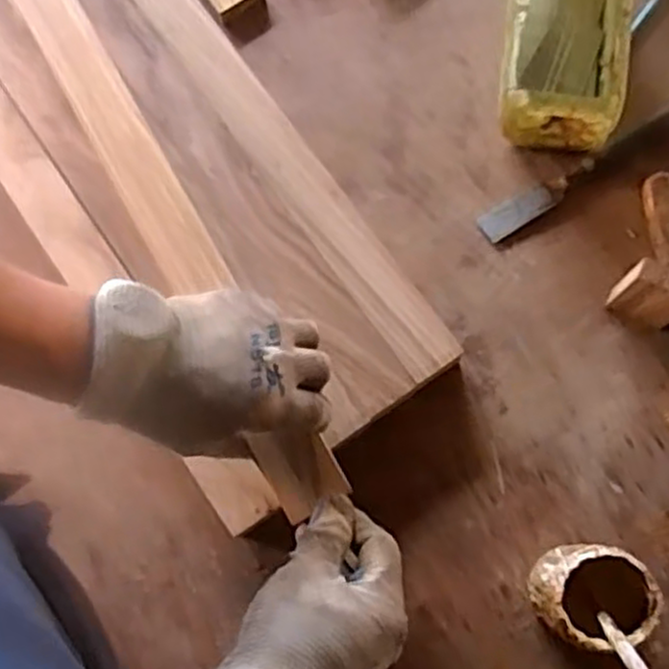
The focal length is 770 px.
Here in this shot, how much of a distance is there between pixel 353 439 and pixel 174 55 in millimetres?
346

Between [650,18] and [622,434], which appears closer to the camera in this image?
[622,434]

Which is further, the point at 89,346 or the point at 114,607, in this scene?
the point at 114,607

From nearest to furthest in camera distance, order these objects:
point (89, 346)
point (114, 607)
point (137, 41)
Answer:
point (89, 346) → point (114, 607) → point (137, 41)

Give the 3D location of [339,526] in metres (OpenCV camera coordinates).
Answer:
(0.003, 0.118, 0.466)

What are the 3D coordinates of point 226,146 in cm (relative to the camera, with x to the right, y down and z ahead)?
(-8.6, -14.7, 61.4)

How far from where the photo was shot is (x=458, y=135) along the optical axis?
0.644m

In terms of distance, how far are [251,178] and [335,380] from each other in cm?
17.4

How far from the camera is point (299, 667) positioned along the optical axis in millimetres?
399

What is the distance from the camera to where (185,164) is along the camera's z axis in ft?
2.030

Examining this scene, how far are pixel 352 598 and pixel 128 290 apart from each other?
0.702 feet

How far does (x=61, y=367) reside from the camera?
1.327ft

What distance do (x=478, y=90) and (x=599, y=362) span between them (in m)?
0.250

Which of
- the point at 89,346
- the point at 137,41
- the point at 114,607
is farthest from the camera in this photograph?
the point at 137,41

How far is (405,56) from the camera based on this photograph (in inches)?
26.55

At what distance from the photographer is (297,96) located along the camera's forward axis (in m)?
0.679

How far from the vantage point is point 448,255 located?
629 mm

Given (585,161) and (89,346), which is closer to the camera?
(89,346)

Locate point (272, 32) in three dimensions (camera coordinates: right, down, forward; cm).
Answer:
(-5.5, -26.1, 68.1)

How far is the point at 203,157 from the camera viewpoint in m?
0.617

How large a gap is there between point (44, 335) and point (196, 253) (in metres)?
0.195

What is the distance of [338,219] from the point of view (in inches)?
23.43

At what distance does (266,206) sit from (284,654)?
33.8cm
